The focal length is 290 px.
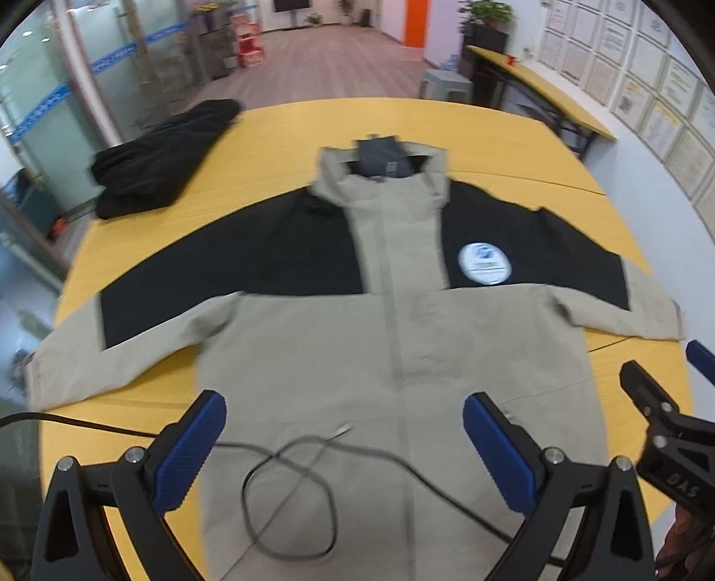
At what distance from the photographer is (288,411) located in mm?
305

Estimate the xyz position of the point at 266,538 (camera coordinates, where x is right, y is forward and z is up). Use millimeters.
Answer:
(-100, 224, -278)

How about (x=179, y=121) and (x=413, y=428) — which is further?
(x=179, y=121)

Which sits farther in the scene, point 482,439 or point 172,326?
point 172,326

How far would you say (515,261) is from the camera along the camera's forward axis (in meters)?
0.426

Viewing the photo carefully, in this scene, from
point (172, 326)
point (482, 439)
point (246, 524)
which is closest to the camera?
point (482, 439)

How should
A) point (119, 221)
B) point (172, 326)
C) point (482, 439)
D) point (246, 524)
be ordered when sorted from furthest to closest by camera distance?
point (119, 221), point (172, 326), point (246, 524), point (482, 439)

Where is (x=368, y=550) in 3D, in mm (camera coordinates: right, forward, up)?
(16, 222, -286)

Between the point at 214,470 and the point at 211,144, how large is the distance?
26.97 inches

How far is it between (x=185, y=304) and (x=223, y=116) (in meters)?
0.551

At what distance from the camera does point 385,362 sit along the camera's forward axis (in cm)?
34.1

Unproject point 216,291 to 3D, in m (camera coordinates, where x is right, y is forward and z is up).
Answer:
(-0.202, 0.381, 0.000)

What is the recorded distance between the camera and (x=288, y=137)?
605mm

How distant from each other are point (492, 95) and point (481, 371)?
8.987 ft

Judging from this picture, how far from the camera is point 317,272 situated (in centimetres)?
40.2

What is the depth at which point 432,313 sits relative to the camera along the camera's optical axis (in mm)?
375

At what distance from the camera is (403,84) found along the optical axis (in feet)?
8.905

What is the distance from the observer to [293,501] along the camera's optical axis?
0.823 feet

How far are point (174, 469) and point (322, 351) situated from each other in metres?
0.283

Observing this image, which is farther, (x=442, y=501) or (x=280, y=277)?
(x=280, y=277)

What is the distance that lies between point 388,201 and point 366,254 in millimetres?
117

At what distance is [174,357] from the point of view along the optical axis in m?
0.334

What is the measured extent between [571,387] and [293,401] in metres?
0.392
